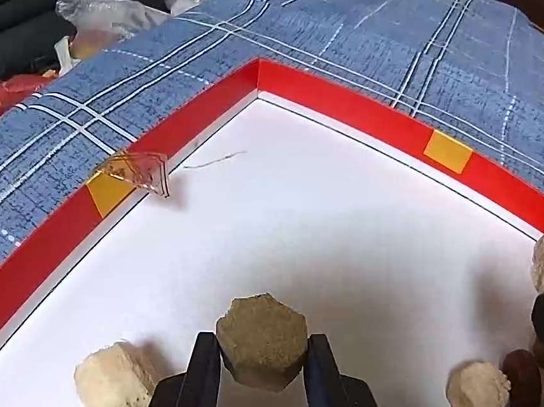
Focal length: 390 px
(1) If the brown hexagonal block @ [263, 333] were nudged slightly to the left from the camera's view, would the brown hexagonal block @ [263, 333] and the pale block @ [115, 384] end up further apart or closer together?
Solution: closer together
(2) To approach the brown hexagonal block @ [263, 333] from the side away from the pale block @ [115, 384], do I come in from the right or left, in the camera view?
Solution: right
